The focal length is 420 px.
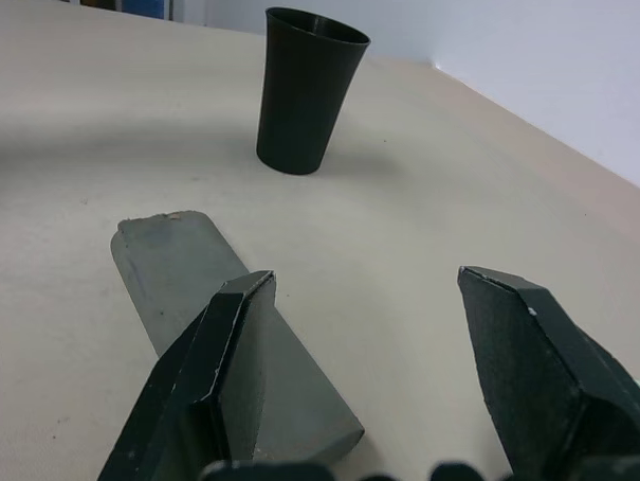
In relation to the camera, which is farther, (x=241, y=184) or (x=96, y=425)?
(x=241, y=184)

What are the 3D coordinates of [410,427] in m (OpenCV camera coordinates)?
(0.041, 0.085, 0.186)

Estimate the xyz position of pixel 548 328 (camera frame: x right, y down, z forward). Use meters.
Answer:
(0.038, 0.015, 0.068)

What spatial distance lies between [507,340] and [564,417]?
17mm

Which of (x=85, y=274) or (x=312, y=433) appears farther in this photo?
(x=85, y=274)

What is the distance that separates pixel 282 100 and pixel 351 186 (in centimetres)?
9.3

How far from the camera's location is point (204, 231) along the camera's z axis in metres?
0.223

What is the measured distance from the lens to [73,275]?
0.209m

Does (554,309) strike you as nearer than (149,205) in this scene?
Yes

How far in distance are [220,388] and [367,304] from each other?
0.616 ft

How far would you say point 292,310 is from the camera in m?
0.228

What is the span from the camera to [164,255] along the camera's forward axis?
7.87 inches

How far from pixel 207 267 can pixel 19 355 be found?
8.5 centimetres

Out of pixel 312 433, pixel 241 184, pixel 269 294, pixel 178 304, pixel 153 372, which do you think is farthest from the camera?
pixel 241 184

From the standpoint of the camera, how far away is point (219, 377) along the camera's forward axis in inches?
2.51

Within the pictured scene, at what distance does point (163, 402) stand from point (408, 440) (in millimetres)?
149

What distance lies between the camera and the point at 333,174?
36.2 centimetres

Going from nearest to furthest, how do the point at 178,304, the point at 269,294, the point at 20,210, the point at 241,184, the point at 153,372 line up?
the point at 153,372, the point at 269,294, the point at 178,304, the point at 20,210, the point at 241,184

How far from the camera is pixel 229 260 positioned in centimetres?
21.3

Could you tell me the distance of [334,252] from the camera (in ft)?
0.907

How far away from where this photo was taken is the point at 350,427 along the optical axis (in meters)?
0.154

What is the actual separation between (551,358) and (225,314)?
5.5cm

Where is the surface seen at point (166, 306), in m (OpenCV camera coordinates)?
(-0.067, 0.029, 0.180)
